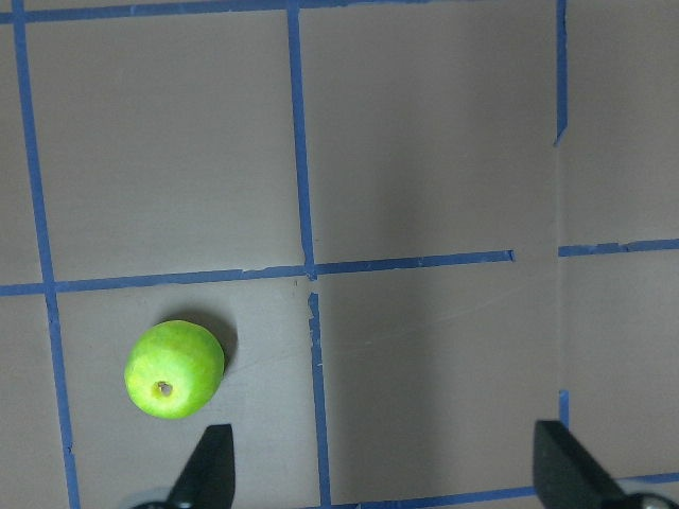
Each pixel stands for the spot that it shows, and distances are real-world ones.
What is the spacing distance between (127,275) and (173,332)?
8.2 centimetres

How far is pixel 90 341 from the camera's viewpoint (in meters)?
0.461

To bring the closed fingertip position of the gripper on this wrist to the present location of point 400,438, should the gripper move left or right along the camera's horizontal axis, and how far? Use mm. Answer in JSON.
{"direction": "right", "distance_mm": 44}

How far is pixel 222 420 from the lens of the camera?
474 mm

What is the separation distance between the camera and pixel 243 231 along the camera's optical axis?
1.495 ft

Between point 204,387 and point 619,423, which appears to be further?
point 619,423

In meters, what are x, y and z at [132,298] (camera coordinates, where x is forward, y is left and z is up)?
(0.458, 0.196, -0.039)

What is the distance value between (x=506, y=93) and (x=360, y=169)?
151 mm

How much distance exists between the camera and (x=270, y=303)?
46.4 centimetres

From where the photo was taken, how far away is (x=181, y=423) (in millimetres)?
473

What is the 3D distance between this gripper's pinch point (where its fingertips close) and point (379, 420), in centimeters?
33.5

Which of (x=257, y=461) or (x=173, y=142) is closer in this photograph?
(x=173, y=142)

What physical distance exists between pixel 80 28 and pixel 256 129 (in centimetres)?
17.6

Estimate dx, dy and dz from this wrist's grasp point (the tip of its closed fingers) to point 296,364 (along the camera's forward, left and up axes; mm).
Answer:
(310, 56, -46)

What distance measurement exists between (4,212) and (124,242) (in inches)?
4.32

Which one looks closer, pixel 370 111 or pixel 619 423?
pixel 370 111

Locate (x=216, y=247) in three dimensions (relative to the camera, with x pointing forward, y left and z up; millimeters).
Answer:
(456, 116, 8)

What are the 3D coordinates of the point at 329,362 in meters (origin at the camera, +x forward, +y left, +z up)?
(0.471, 0.012, -0.101)

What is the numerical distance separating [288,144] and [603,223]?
1.004ft

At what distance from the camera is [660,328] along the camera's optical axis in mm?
480

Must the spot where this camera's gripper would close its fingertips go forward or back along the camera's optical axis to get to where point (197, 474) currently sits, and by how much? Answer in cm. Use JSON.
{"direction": "back", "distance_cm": 4.3}

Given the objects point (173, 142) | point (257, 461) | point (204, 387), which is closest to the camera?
point (204, 387)

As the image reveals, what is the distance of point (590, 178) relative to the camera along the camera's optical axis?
463mm

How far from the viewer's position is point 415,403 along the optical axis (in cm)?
47.8

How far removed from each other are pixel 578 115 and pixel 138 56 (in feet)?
1.324

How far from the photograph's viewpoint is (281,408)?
1.556 feet

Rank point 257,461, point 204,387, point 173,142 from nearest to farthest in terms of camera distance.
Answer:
point 204,387 → point 173,142 → point 257,461
